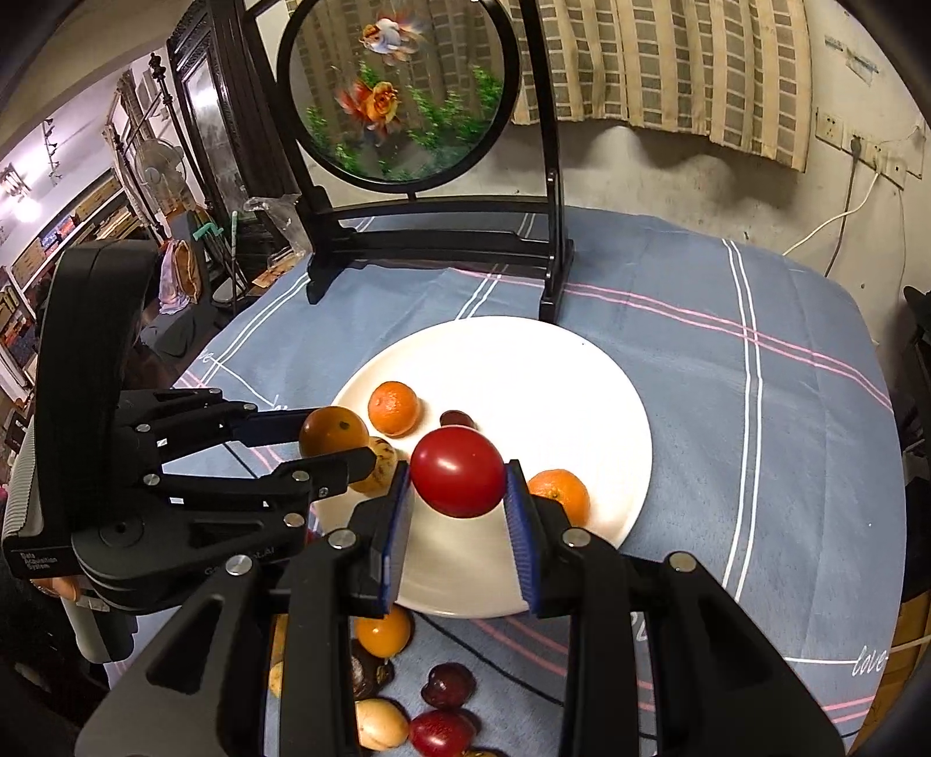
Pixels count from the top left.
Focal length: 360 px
What's the red tomato's width in millimeters? Answer in a sentence.
Answer: The true width of the red tomato is 30 mm.
Which lies at the greater depth: the black stand at (337, 246) or the yellowish fruit at (386, 450)? Answer in a sentence.
Answer: Between the black stand at (337, 246) and the yellowish fruit at (386, 450), the more distant from the lens is the black stand.
